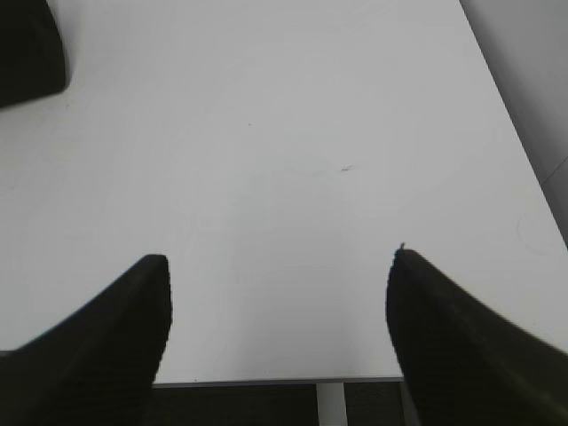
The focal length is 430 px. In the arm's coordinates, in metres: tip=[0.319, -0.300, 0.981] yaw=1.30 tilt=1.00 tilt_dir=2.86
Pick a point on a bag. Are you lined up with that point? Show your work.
Bag: at (27, 53)
Going straight down, the gripper lands at: (270, 402)
Error right in the image ~ -0.211 m
Error up in the image ~ 0.270 m
Image right, in the arm's axes = (cos(yaw), sin(yaw)) = (cos(1.30), sin(1.30)) = (0.267, 0.964)
Image up, in the arm's axes = (-sin(yaw), cos(yaw)) = (-0.964, 0.267)
Move = error right * image right + error up * image up = -0.211 * (0.267, 0.964) + 0.270 * (-0.964, 0.267) = (-0.317, -0.131) m
New position = tip + move = (0.319, -0.300) + (-0.317, -0.131) = (0.002, -0.431) m
Distance to move = sqrt((-0.317)**2 + (-0.131)**2) = 0.343 m
Lined up (within 0.02 m)? 0.343 >= 0.02, so no
